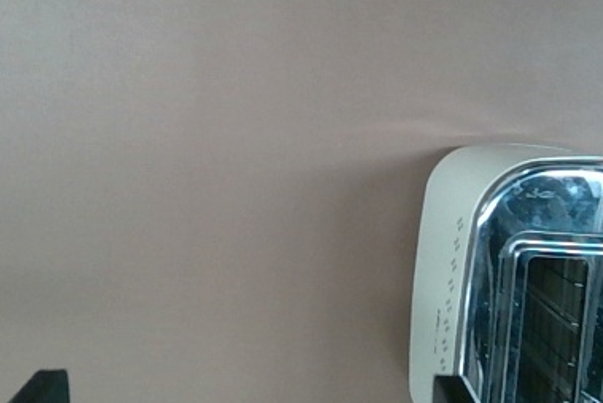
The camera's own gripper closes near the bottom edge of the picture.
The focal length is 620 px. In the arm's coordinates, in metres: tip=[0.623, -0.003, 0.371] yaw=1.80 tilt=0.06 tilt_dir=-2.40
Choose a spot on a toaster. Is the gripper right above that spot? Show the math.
Toaster: at (579, 322)
Going straight down, the gripper lands at: (293, 206)
Error right in the picture ≈ 0.173 m
Error up in the picture ≈ -0.050 m
Picture right, in the arm's axes = (cos(yaw), sin(yaw)) = (cos(1.80), sin(1.80)) = (-0.227, 0.974)
Picture up, in the arm's axes = (-sin(yaw), cos(yaw)) = (-0.974, -0.227)
Move = error right × picture right + error up × picture up = 0.173 × (-0.227, 0.974) + (-0.050) × (-0.974, -0.227) = (0.009, 0.180) m
Target = tip + move = (0.623, -0.003) + (0.009, 0.180) = (0.632, 0.177) m
Distance to move = √(0.009² + 0.180²) = 0.180 m
Lined up (within 0.02 m)? 0.180 ≥ 0.02, so no
